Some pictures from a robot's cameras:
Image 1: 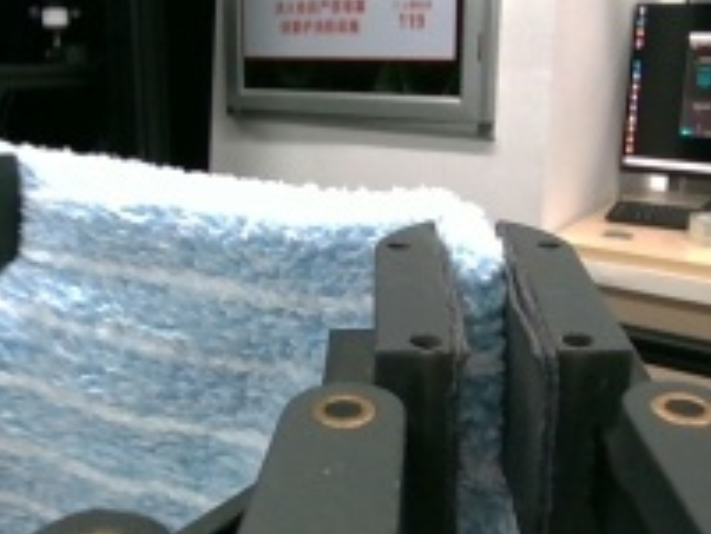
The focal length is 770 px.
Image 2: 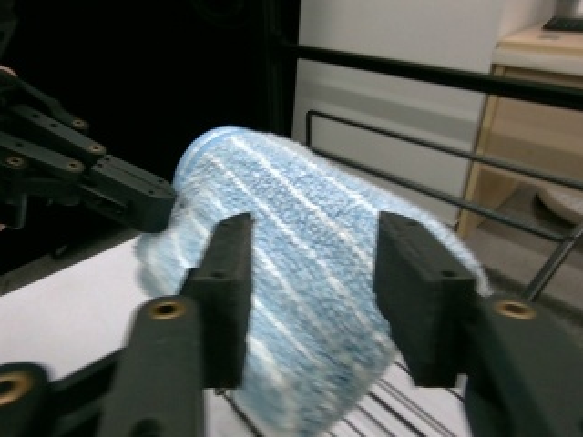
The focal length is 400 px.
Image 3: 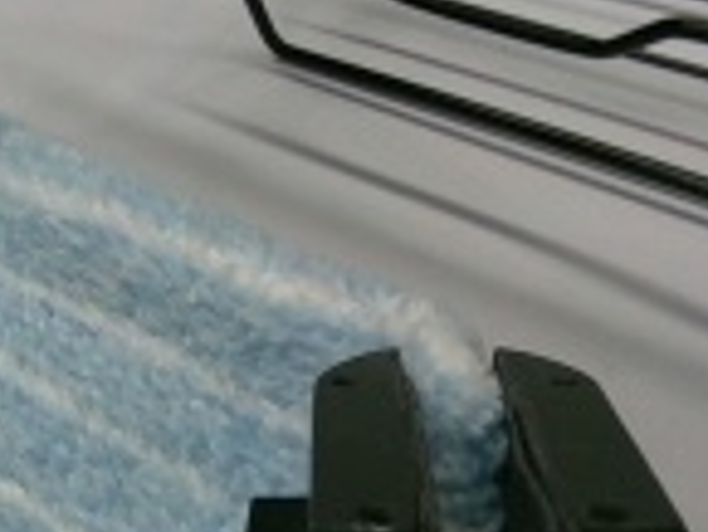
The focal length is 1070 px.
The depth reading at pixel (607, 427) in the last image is 9 centimeters.
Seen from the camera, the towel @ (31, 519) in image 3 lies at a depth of 14 centimeters.
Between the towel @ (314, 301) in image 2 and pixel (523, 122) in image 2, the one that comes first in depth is the towel @ (314, 301) in image 2.
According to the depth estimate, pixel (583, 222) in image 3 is 22 centimeters from the camera.
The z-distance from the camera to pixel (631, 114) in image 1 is 162 centimeters.
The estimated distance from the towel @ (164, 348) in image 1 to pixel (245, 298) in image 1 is 2 centimeters.
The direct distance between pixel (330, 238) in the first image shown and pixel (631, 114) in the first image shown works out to 164 centimeters.
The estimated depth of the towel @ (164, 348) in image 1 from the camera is 14 centimeters.
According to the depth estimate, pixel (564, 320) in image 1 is 8 centimeters from the camera.
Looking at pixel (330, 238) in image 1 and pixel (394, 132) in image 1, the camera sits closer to pixel (330, 238) in image 1.
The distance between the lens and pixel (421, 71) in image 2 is 108 centimeters.
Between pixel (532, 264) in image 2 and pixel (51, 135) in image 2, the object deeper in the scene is pixel (532, 264) in image 2.
